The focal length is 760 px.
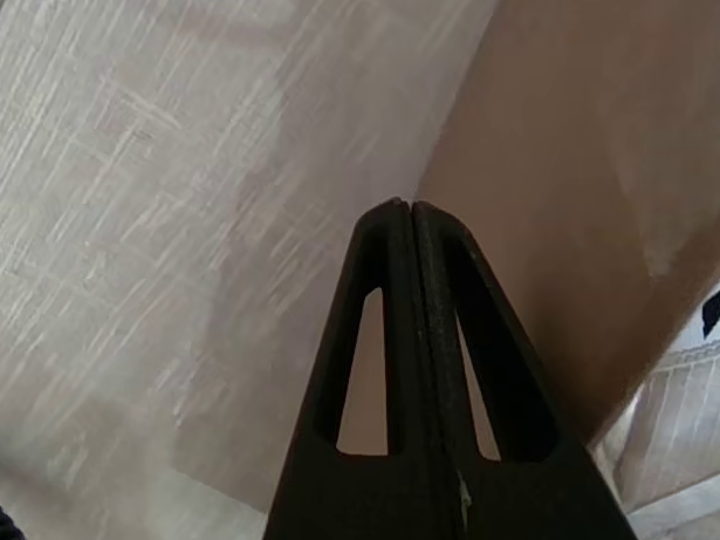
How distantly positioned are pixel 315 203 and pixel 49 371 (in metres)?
0.13

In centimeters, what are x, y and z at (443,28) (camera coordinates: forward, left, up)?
(21.2, -2.3, 6.7)

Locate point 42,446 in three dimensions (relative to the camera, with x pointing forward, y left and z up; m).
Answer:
(0.320, 0.135, -0.075)

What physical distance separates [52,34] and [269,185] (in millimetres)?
78

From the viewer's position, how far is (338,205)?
24.4cm

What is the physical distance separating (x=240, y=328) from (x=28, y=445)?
11.8 centimetres

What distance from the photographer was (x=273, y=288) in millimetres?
265

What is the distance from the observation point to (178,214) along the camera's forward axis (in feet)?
0.83

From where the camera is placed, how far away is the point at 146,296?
272 mm

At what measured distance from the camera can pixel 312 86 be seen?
22.4 cm

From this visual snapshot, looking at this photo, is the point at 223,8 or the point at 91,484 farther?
the point at 91,484

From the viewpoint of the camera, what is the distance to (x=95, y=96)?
0.745 feet

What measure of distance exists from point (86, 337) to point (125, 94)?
10.2cm

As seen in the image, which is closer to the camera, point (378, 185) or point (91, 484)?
point (378, 185)

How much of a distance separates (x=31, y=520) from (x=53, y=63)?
0.23m

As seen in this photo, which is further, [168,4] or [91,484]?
[91,484]

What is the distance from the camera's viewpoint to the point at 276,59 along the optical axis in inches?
8.64

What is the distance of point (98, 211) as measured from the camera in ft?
0.82

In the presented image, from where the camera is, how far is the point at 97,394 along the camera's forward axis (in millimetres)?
300

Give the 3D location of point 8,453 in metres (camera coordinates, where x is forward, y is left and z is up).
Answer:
(0.322, 0.151, -0.079)

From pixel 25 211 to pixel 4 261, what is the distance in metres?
0.03
